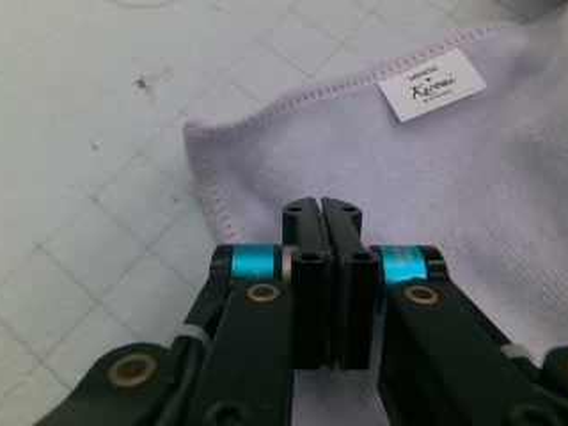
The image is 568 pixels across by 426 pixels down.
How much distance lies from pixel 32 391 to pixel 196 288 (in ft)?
0.157

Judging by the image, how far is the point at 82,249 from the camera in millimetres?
110

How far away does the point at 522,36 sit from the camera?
0.142m

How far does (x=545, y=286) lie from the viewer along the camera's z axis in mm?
94

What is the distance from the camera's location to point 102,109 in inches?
4.93

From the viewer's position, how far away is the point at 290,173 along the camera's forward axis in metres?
0.100

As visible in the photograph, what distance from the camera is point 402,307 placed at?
6.9cm

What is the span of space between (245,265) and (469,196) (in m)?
0.067

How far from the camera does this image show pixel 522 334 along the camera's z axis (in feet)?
0.299

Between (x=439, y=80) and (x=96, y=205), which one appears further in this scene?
(x=439, y=80)

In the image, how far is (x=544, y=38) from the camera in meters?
0.139

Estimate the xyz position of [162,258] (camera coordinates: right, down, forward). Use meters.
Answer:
(-0.035, 0.013, 0.110)

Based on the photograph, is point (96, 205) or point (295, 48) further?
point (295, 48)

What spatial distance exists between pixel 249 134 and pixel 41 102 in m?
0.069

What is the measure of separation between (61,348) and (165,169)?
2.26 inches

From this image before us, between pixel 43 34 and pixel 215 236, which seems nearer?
pixel 215 236

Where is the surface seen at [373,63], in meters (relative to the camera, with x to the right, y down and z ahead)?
(0.032, -0.054, 0.138)
